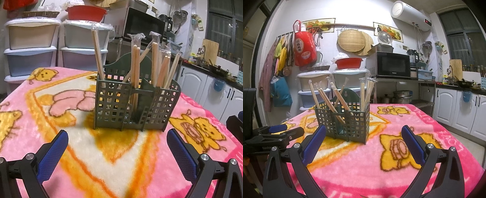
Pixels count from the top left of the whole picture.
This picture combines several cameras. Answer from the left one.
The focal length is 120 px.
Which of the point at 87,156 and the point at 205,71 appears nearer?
the point at 87,156

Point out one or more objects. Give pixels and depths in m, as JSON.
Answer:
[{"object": "dark green lattice utensil caddy", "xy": [135, 105], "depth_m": 0.244}, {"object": "pink cartoon blanket", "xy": [17, 131], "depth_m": 0.171}]

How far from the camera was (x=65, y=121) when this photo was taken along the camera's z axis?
24.3cm

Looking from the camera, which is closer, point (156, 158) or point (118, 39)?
point (156, 158)

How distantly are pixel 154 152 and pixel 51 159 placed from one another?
0.19 m

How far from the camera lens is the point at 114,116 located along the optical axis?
24.5 centimetres

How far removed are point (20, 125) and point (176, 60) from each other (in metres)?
0.39

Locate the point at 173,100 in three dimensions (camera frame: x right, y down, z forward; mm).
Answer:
(115, 4, 250)

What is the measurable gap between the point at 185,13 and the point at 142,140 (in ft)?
7.17

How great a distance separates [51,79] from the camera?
452 mm

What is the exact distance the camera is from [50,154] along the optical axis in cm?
7.2

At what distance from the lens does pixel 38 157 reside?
0.199 feet

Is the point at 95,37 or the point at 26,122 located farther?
the point at 26,122

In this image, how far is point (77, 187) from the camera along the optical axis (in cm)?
12.3

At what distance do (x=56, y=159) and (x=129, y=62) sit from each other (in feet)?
0.80

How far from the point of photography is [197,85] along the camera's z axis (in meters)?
1.44

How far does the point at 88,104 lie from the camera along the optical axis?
1.086 ft

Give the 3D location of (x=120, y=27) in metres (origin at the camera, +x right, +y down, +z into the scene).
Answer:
(-0.003, -0.546, 0.813)
